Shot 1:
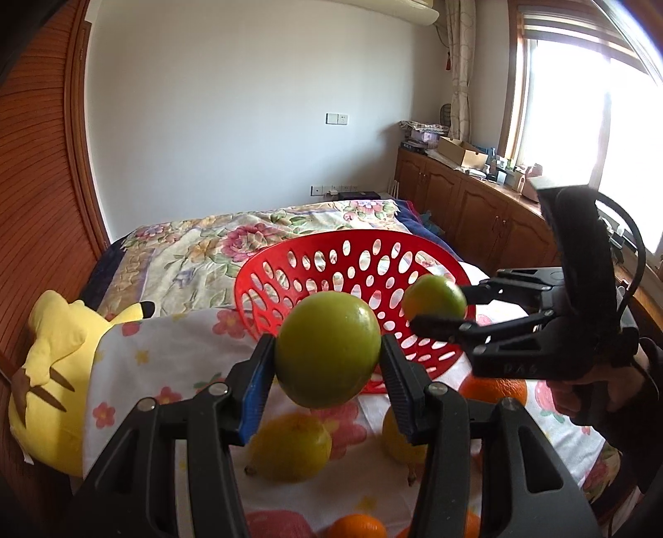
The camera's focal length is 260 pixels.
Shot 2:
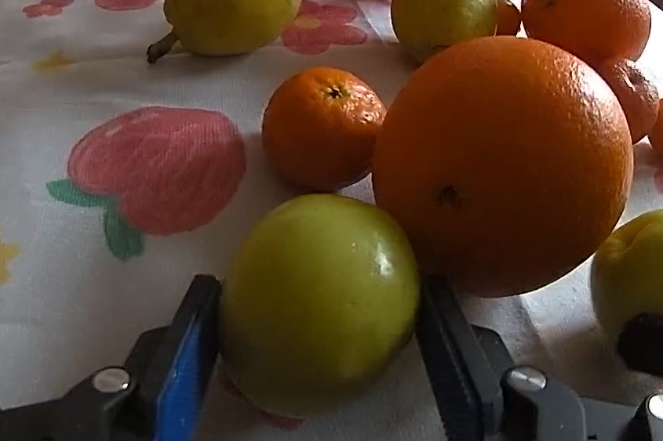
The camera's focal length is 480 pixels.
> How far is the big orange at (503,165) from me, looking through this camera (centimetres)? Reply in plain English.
I'd say 11.3 centimeters.
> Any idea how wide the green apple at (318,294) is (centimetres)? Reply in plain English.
Close to 4.4 centimeters.
